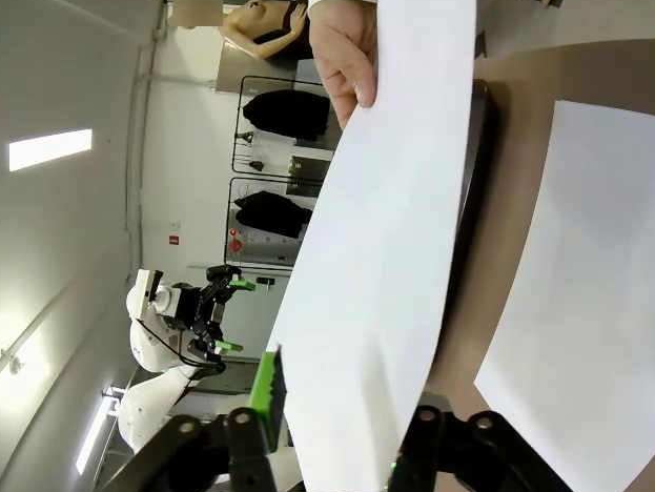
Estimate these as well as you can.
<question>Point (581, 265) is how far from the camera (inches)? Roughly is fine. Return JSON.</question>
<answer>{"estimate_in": 10}</answer>
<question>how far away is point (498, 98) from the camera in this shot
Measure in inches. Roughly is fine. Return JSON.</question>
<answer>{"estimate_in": 15}</answer>
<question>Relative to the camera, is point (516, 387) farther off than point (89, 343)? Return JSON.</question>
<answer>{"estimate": false}</answer>
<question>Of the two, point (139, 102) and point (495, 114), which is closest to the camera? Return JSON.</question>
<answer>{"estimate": "point (495, 114)"}</answer>
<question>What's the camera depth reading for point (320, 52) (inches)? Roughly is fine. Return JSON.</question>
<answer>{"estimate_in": 10}</answer>
